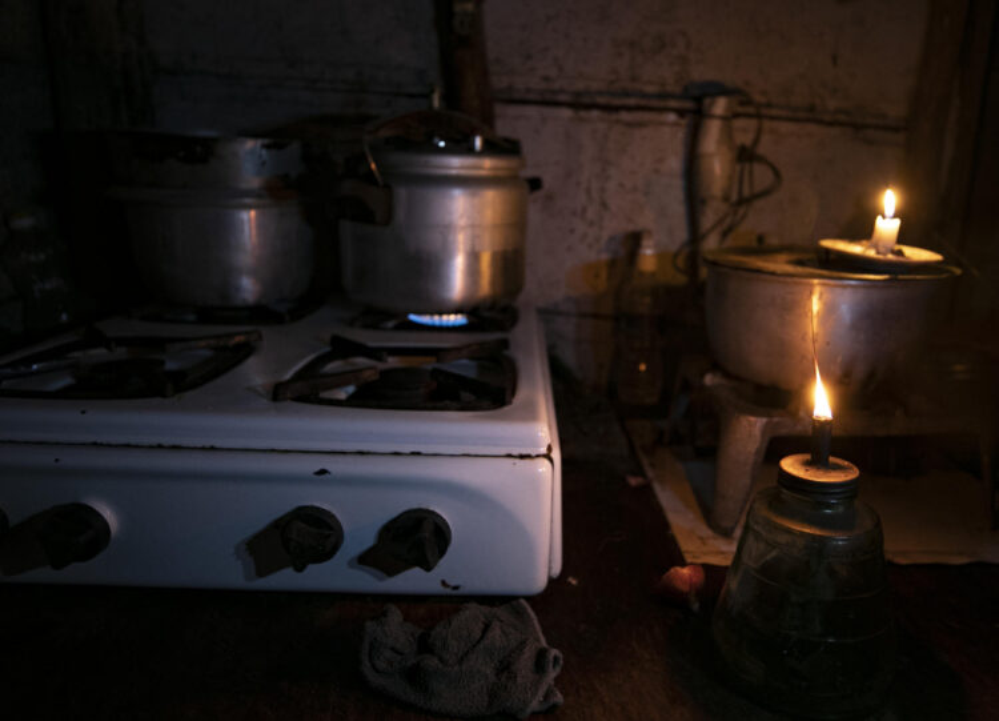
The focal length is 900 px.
Question: I need the length of the gray cloth. (in metres)
Answer: 0.144

Question: Would you mind estimating how wide the pressure cooker located at x=436, y=217 is? (in metres)
Answer: 0.207

Question: Along the viewing direction, how far away is the pressure cooker located at x=436, y=217? (in metres)
Answer: 0.901

Question: Need depth of the large aluminum pot located at x=789, y=320 from the camera. (in metres)
Answer: 0.826

